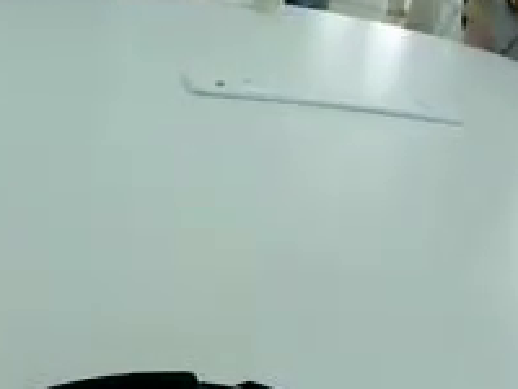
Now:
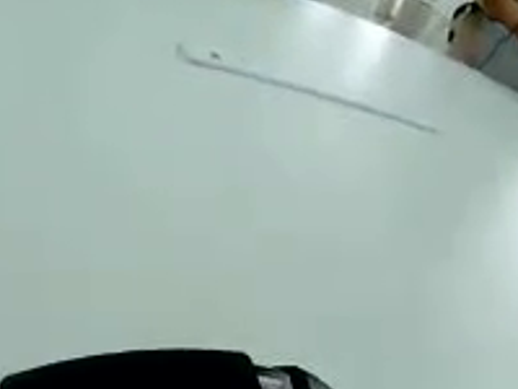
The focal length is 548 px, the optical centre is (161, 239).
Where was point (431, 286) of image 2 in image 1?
[457, 279]
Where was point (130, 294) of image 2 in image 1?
[147, 328]
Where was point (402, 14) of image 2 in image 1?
[414, 8]
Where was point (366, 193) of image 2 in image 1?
[384, 195]
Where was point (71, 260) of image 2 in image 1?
[87, 303]
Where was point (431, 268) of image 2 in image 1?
[456, 260]
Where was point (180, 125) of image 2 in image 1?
[190, 156]
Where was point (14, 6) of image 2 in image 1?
[19, 62]
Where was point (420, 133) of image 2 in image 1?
[438, 125]
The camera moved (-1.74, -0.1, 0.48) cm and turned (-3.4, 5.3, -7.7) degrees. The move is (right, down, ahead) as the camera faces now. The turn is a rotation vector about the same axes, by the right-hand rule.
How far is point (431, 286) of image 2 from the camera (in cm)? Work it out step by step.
In image 1: (457, 279)
Lens distortion: too large to triangulate
Depth by eye ≈ 28.7 cm
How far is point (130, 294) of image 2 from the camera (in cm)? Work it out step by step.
In image 1: (147, 328)
Lens distortion: small
Corrected for the turn = (147, 328) rotated by (3.4, -5.3, 7.7) degrees = (87, 289)
Shift in x = 87 − 130 = -43 px
Pixels from centre = 87 − 161 = -74 px
Depth = (focal length × move right − pixels from centre × move ahead) / shift = (548 × (-1.74) − (-74) × 0.48) / (-43) = (-953.52 − (-35.52)) / (-43) = -918 / (-43) = 21.3 cm
